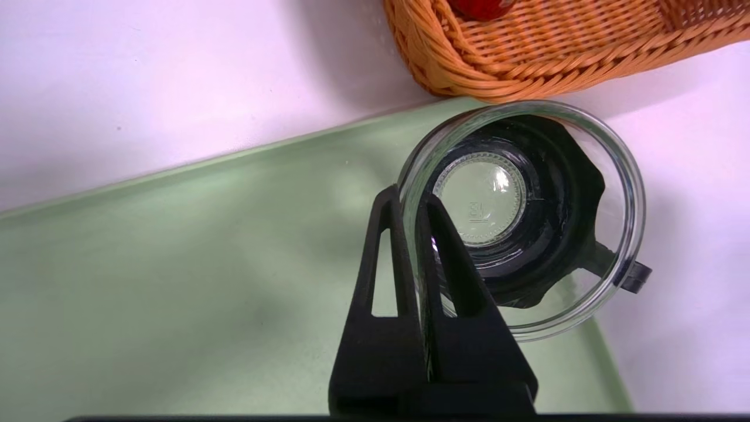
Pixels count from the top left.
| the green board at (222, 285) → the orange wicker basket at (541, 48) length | 0.270m |
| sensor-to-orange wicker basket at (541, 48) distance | 0.278m |
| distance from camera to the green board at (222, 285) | 0.198m |
